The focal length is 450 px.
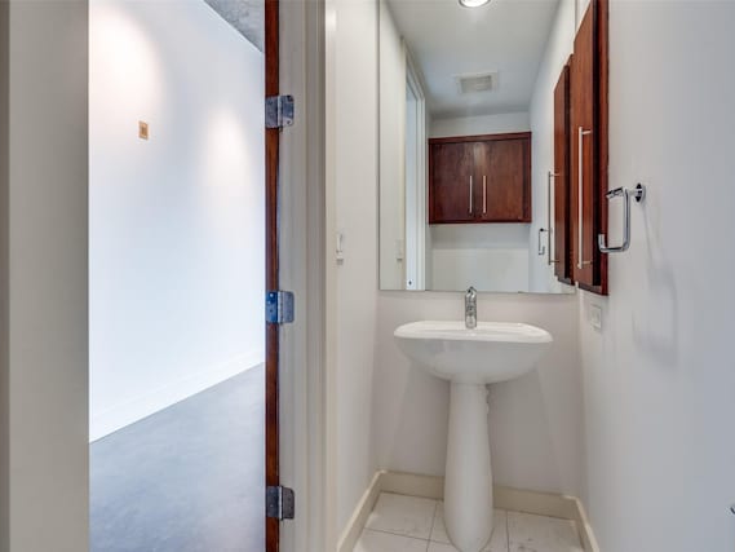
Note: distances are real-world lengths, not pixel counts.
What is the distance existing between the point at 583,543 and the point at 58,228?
2.03 metres

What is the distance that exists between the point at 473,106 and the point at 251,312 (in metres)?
3.06

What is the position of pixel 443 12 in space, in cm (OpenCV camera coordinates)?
(35, -122, 210)

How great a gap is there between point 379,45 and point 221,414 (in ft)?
8.16

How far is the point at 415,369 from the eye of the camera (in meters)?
2.12

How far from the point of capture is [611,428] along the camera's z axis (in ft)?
4.63

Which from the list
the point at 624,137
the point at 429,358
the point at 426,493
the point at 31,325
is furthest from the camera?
the point at 426,493

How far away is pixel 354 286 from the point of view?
178cm

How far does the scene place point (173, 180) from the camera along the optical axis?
3295mm

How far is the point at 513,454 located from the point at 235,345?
2.85 meters

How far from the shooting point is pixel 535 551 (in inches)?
67.7

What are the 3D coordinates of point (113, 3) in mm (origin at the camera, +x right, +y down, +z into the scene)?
(-1549, -1657, 2687)

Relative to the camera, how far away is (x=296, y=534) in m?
1.38

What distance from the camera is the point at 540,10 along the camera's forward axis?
6.66 feet

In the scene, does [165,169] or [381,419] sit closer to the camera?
[381,419]

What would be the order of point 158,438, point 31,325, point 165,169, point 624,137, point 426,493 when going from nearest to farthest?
point 31,325
point 624,137
point 426,493
point 158,438
point 165,169

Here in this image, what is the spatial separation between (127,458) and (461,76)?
2.58 m

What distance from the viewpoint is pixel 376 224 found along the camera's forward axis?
2114 mm

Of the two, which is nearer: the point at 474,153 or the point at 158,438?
the point at 474,153

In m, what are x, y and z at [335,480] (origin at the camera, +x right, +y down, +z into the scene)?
(-0.11, 0.67, 1.47)

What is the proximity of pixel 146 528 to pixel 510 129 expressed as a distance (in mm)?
2301

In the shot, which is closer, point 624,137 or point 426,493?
point 624,137

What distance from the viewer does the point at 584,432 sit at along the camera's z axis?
182cm
